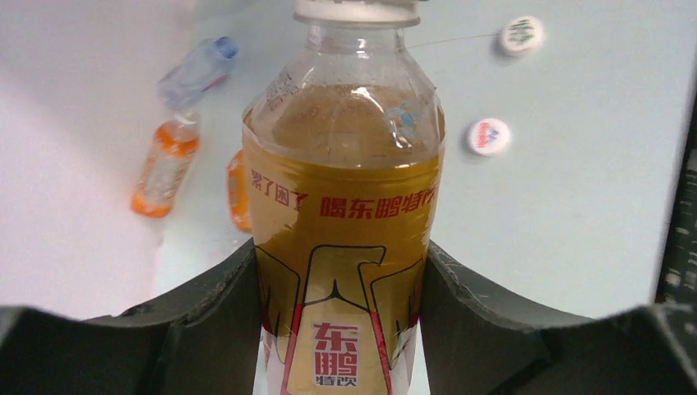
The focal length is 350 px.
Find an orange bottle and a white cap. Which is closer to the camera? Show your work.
Orange bottle: pixel (177, 137), depth: about 56.3 cm
White cap: pixel (490, 132), depth: about 29.6 cm
Depths: 29.6 < 56.3
Closer: white cap
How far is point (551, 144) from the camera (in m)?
0.278
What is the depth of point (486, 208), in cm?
30.6
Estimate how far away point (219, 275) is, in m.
0.097
